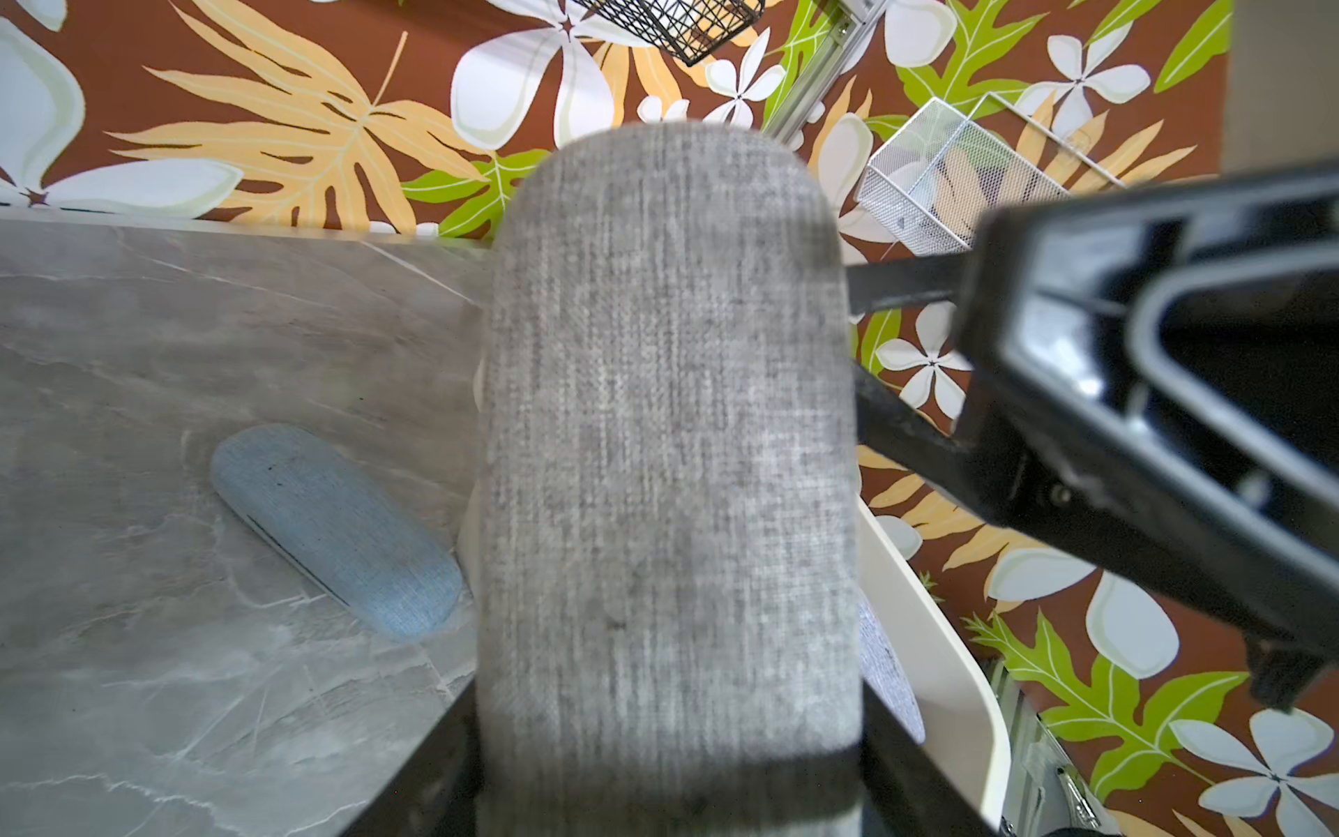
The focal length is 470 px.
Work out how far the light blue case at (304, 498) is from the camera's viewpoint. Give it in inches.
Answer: 11.0
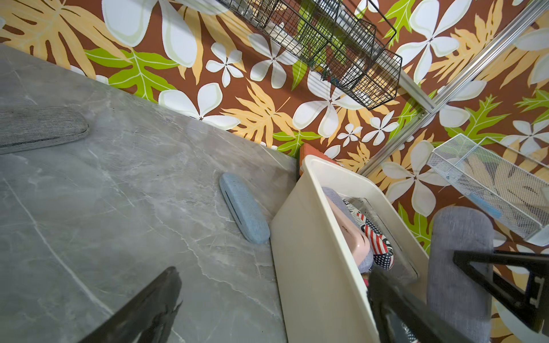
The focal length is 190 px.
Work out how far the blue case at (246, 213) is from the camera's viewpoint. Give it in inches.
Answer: 14.5
